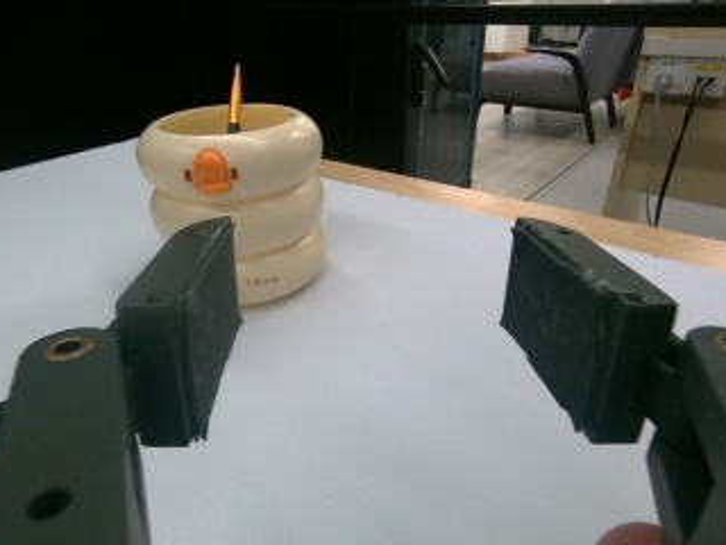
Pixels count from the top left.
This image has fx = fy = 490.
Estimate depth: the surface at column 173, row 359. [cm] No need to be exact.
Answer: The surface at column 173, row 359 appears at a camera distance of 8 centimetres.
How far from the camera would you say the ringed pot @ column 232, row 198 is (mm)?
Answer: The camera is separated from the ringed pot @ column 232, row 198 by 248 millimetres.
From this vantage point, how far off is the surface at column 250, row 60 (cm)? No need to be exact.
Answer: From the viewpoint of this photo, the surface at column 250, row 60 is 136 centimetres away.
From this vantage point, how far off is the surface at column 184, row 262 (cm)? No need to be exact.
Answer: The surface at column 184, row 262 sits 9 centimetres from the camera.
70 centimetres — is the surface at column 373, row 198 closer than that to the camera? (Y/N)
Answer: Y
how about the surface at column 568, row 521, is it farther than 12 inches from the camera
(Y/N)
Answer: N
